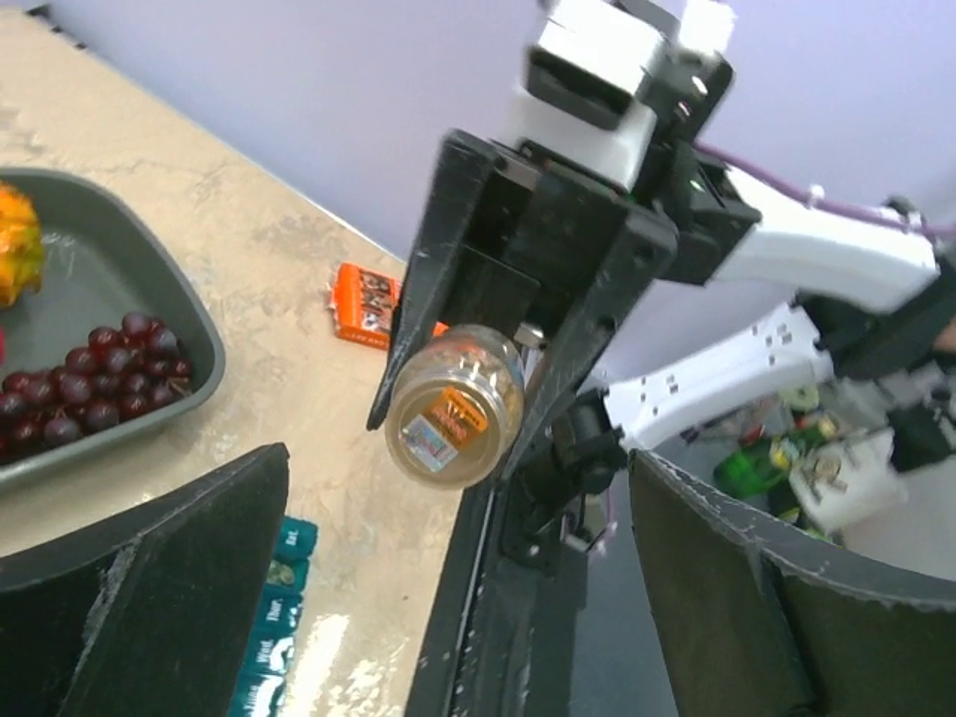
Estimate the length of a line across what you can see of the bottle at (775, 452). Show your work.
Real size: about 6.2 cm
Endpoints: (766, 436), (788, 475)
Size in the image = sqrt((788 - 766)^2 + (475 - 436)^2) = 45 px
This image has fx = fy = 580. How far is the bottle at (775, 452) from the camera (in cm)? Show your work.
Depth = focal length * real size / size in the image = 580 * 6.2 / 45 = 79.9 cm
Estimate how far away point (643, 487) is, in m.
0.131
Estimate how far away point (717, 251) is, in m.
0.340
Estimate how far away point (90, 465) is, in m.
0.429
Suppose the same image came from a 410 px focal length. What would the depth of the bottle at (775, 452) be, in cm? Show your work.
Depth = focal length * real size / size in the image = 410 * 6.2 / 45 = 56.5 cm
